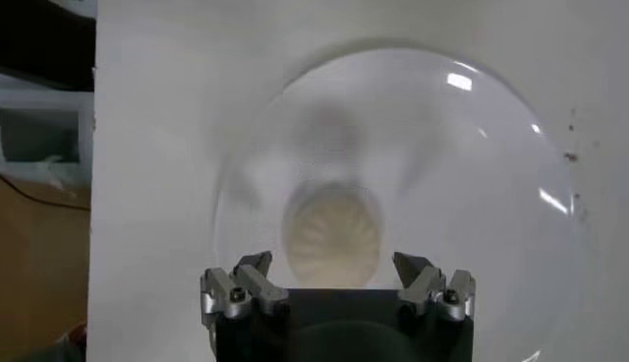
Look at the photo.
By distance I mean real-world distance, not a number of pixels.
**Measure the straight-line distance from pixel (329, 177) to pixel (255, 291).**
14.1 cm

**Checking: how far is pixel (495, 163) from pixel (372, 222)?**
12.3 cm

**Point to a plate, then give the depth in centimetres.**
(472, 198), 28.9 cm

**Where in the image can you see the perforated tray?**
I'd need a view that shows the perforated tray, and this one doesn't.

